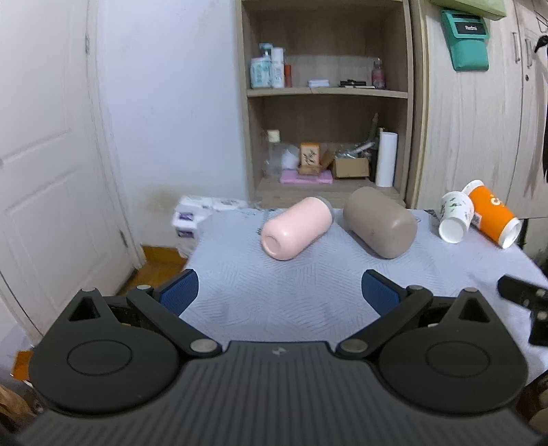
**Taking depth into account, what's the distance between pixel (286, 50) and pixel (98, 305) (inches)?**
38.9 inches

**how far apart pixel (392, 246) and pixel (307, 114)
In inches, please.**
28.9 inches

**As seen in the photo, which lies farther from the camera: pixel (98, 305) or pixel (243, 68)?**
pixel (243, 68)

**From this vantage point, how far off is pixel (307, 114) (inches)?**
36.4 inches

**Does pixel (392, 246) lie beyond 30 inches of the camera?**
no

**Distance of pixel (286, 50) from the lens (inches)?**
32.4 inches

